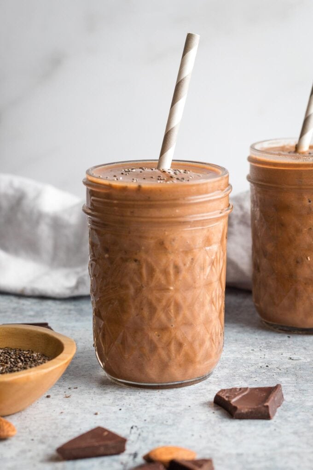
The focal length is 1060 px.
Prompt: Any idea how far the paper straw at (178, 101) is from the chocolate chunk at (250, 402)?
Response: Looks like 13.8 centimeters.

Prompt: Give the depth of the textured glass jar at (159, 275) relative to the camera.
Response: Roughly 47.1 centimeters.

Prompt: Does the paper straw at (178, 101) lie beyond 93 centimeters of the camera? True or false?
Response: False.

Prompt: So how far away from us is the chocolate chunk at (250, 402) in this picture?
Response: I'd say 46.2 centimeters.

